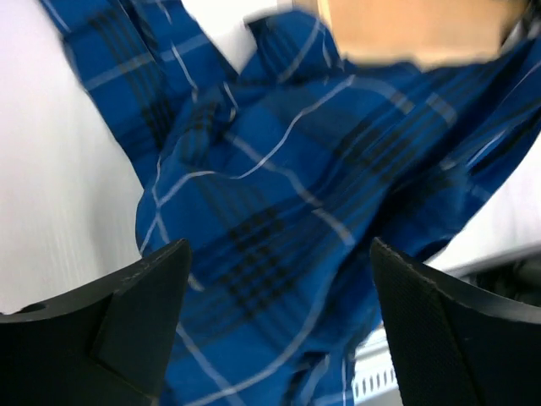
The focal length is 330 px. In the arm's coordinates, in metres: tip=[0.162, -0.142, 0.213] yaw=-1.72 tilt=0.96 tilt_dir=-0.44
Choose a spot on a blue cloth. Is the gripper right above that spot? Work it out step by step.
Blue cloth: at (279, 164)
Where the gripper would land: (204, 228)
Offset right in the image ≈ 0.040 m
Offset up in the image ≈ 0.052 m
Image right, in the arm's axes = (cos(yaw), sin(yaw)) = (cos(-1.72), sin(-1.72)) = (-0.149, -0.989)
Image up, in the arm's axes = (-sin(yaw), cos(yaw)) = (0.989, -0.149)
Move = offset right × image right + offset up × image up = 0.040 × (-0.149, -0.989) + 0.052 × (0.989, -0.149) = (0.045, -0.047) m
Target = tip + move = (0.162, -0.142) + (0.045, -0.047) = (0.207, -0.189) m
Distance to move = √(0.045² + (-0.047)²) = 0.065 m
Lined up (within 0.02 m)? 0.065 ≥ 0.02, so no
